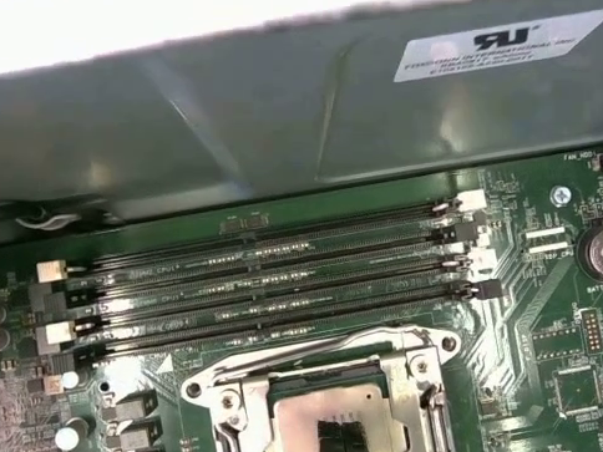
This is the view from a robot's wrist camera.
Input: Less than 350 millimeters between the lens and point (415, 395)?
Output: Yes.
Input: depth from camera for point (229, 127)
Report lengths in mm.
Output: Looks like 98 millimeters.
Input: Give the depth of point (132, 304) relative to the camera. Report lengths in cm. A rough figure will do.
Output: Estimated at 18 centimeters.
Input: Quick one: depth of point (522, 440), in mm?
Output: 176 millimeters from the camera.
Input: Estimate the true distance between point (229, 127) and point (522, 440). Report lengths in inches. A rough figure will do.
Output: They're about 6 inches apart.
